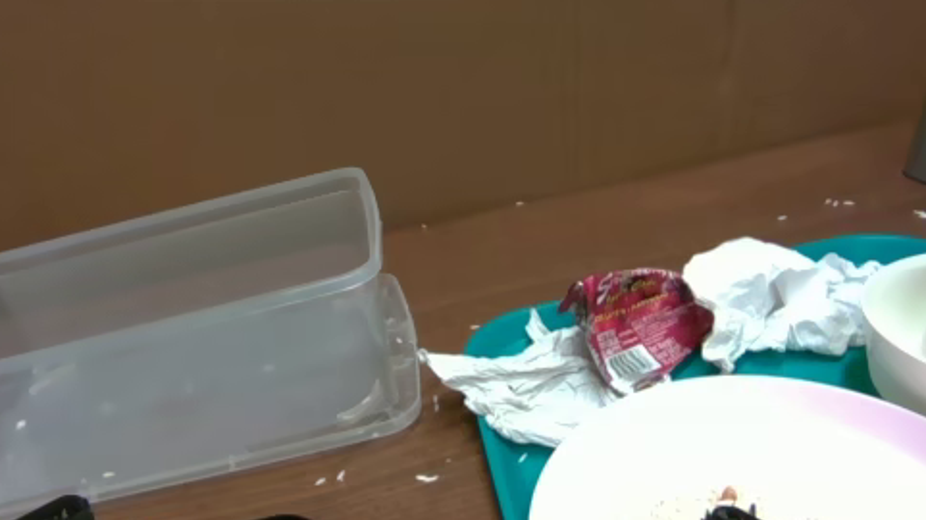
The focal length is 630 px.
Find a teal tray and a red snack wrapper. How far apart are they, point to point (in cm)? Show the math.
Teal tray: at (499, 339), depth ≈ 40.1 cm
Red snack wrapper: at (643, 320), depth ≈ 33.8 cm
Offset across the image ≈ 7.0 cm
Depth offset = 40.1 - 33.8 = 6.3 cm
Straight-line distance = sqrt(offset across the image^2 + depth offset^2) = sqrt(7.0^2 + 6.3^2) = 9.4 cm
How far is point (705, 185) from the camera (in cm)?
55.5
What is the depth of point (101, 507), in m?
0.366
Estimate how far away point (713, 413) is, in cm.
30.0
